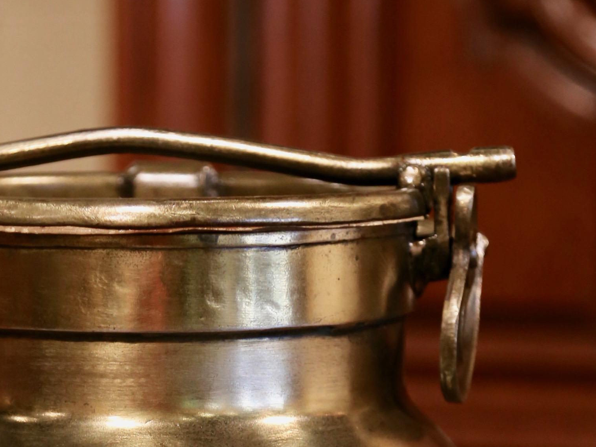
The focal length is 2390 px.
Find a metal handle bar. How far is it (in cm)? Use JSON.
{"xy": [146, 146], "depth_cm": 92.9}
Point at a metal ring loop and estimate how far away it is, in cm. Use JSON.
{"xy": [462, 299], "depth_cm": 94.5}
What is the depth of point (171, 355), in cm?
91.2
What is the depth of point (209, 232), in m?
0.89
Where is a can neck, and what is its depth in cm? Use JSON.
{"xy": [145, 372], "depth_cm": 91.2}
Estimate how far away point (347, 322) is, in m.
0.93
